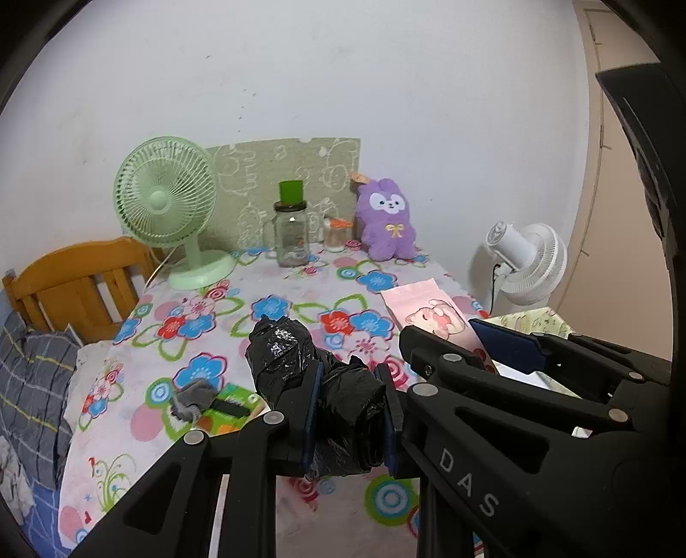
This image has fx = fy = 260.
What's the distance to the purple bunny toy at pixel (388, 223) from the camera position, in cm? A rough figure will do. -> Looks like 59 cm.
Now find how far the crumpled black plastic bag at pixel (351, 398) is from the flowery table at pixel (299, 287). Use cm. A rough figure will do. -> Roughly 43 cm.
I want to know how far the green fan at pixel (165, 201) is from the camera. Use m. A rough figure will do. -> Its depth is about 0.35 m.
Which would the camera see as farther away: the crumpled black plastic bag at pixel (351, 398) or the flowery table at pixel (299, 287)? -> Farther: the flowery table
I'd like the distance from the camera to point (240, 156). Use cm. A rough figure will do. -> About 54 cm from the camera.
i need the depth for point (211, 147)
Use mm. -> Looks like 503 mm.
